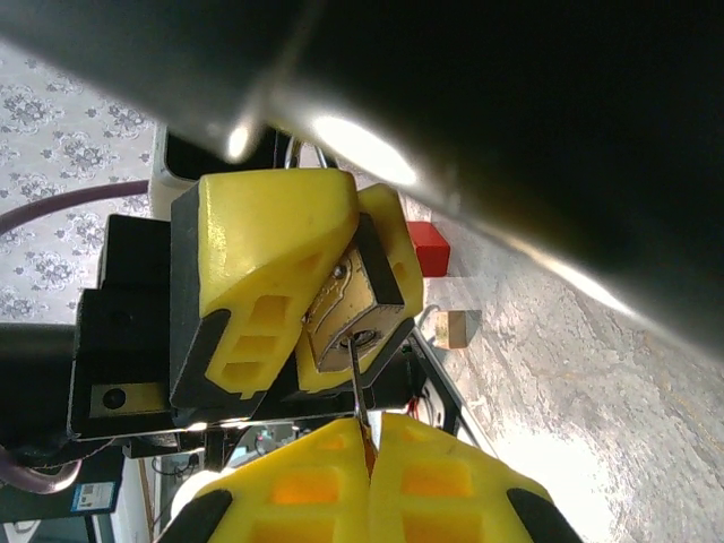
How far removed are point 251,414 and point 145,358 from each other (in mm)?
38

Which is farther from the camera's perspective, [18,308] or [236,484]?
[18,308]

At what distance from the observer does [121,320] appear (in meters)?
0.133

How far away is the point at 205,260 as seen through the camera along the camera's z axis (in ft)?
0.313

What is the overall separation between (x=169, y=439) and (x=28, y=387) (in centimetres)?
5.8

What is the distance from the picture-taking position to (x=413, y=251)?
102mm

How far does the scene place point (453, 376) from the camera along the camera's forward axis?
365mm

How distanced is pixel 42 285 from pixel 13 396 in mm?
630

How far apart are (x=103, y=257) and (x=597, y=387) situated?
20.3 cm

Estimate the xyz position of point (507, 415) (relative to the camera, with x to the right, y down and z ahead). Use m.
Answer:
(0.090, 0.090, 0.276)

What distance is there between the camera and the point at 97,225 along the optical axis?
2.163 feet

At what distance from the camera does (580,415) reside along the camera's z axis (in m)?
0.207

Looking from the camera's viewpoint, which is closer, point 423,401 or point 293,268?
point 293,268

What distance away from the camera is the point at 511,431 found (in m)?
0.271

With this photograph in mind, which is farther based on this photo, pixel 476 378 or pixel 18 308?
pixel 18 308

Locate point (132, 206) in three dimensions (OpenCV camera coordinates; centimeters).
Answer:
(-34.5, -9.8, 65.7)

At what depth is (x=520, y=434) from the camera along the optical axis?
0.856 ft
